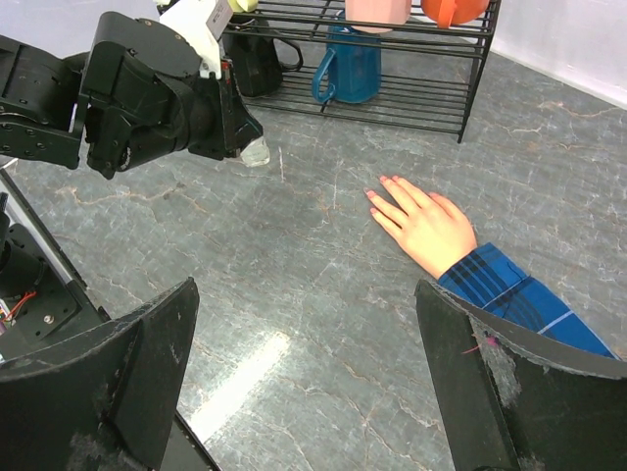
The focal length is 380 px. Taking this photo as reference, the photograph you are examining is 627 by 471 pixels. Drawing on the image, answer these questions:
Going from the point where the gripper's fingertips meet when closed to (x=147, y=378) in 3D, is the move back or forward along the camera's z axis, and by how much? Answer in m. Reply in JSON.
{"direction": "back", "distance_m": 0.054}

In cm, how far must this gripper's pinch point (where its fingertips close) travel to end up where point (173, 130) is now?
24.5

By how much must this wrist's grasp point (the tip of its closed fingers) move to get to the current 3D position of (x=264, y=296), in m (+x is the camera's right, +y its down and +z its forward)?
(-0.057, 0.054, 0.326)

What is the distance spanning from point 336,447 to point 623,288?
36.5 centimetres

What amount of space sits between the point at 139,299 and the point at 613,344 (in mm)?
553

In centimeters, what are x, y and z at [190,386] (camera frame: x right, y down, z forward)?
(-13.8, 17.1, 43.5)

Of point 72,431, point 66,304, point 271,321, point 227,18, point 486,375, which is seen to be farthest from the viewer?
point 66,304

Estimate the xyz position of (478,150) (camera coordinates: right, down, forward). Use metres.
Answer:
(0.236, -0.121, 0.540)

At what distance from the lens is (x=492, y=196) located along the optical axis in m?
0.503

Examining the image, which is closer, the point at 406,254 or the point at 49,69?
the point at 49,69

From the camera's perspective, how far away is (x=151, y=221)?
551 mm

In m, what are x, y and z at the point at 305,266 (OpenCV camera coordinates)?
(-0.008, 0.038, 0.488)

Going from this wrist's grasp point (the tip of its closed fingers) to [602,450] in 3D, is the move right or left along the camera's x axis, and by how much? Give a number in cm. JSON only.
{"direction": "right", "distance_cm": 4.8}

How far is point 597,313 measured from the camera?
42.0 centimetres

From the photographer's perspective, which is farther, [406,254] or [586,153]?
[586,153]

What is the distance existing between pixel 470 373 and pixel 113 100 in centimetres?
29.2

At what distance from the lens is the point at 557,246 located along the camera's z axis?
0.460 meters

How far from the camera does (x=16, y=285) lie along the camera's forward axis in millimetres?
484

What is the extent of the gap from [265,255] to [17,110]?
0.302m

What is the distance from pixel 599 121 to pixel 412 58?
11.53 inches

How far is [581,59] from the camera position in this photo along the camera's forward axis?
1.862ft

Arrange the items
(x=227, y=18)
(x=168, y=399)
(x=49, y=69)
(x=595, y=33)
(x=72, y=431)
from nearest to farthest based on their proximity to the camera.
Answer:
(x=72, y=431) → (x=168, y=399) → (x=49, y=69) → (x=227, y=18) → (x=595, y=33)

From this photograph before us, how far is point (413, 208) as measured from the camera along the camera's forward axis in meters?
0.475

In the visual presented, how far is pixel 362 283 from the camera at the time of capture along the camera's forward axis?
0.468 metres

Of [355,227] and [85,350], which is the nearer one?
[85,350]

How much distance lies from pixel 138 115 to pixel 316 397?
32.4 centimetres

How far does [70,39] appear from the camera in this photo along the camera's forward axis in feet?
2.152
